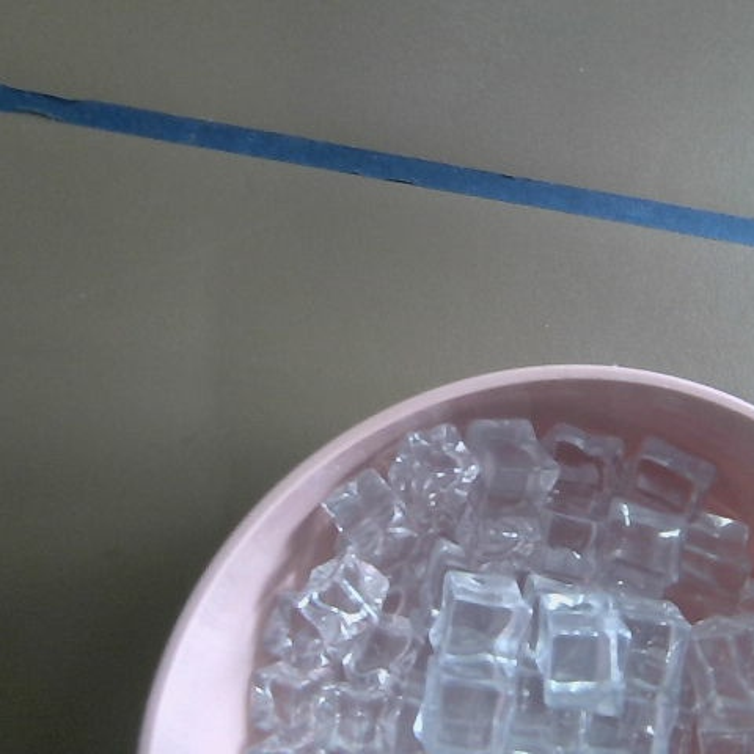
how wide is the ice located at (x=434, y=470), more than 6 centimeters? True or false?
=> false
What distance is the ice located at (x=434, y=470) from the camera at? Answer in a sentence.
=> The ice located at (x=434, y=470) is at a depth of 21.3 centimeters.
